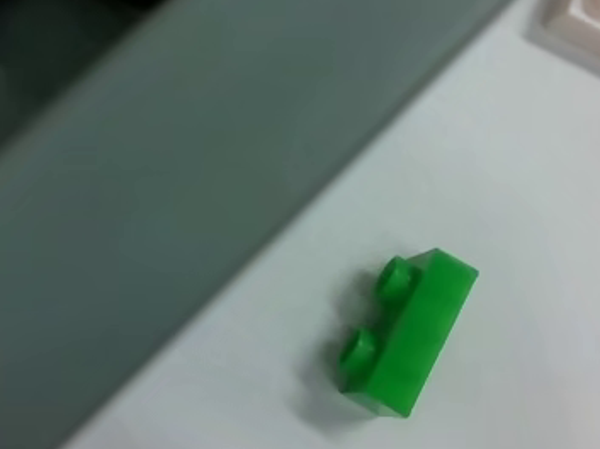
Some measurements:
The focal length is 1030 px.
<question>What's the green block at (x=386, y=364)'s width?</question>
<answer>I'd put it at 14 mm.</answer>
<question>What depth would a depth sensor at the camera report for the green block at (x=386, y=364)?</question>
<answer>Approximately 193 mm.</answer>
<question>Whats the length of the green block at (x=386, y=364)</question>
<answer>Best guess, 33 mm.</answer>
